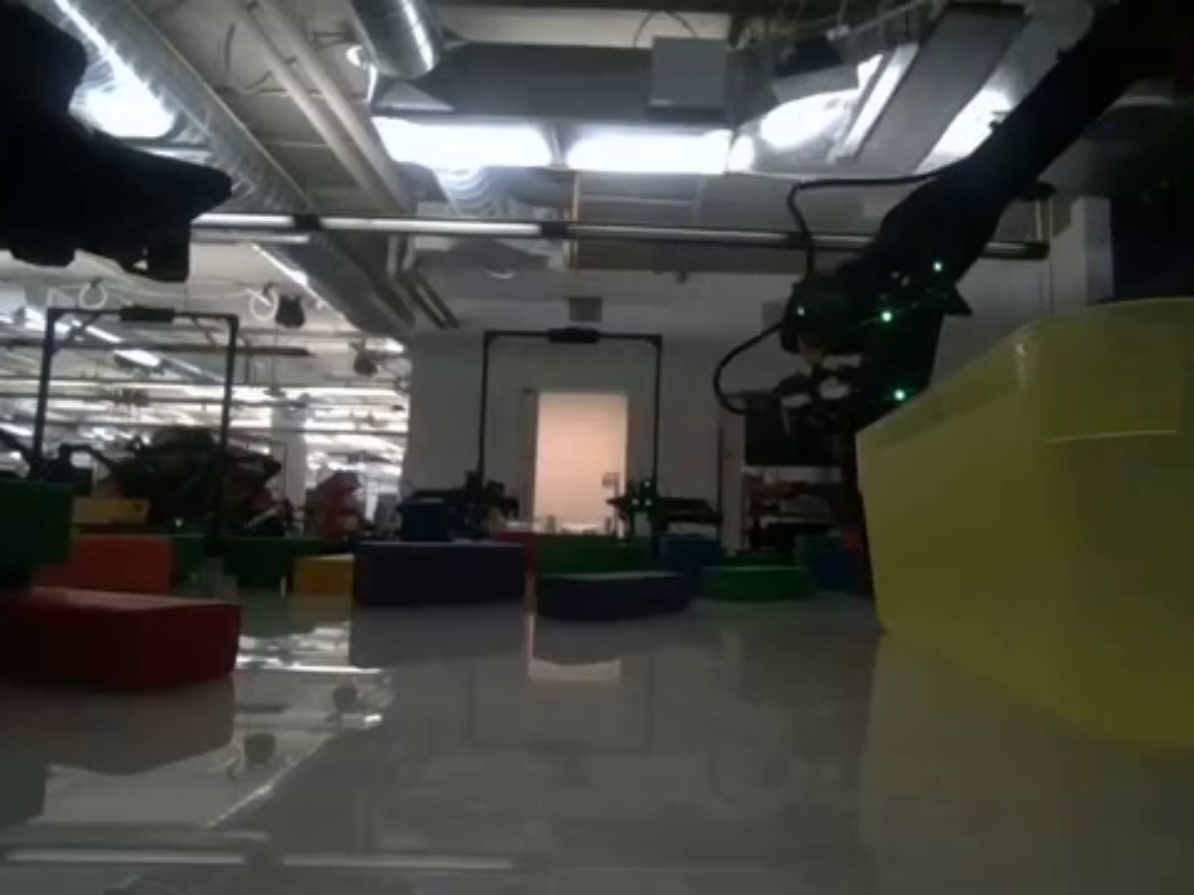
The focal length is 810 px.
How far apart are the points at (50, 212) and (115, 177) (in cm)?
3.0
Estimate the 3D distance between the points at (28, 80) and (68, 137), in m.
0.058
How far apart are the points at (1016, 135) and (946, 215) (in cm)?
7.0
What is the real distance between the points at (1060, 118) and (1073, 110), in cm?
0.8
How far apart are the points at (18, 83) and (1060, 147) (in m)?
0.626
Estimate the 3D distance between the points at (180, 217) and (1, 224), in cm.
7.5
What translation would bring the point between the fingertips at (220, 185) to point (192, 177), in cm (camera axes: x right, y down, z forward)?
-0.9, -0.1, -0.6
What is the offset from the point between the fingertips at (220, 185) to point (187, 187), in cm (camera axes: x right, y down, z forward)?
-1.1, 0.3, -0.6
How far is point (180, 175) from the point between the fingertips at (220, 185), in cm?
1.6
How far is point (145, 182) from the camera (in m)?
0.358
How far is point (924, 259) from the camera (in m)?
0.615
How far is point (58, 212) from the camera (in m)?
0.350
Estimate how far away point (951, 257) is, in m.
0.627
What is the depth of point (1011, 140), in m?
0.586
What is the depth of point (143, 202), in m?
0.358
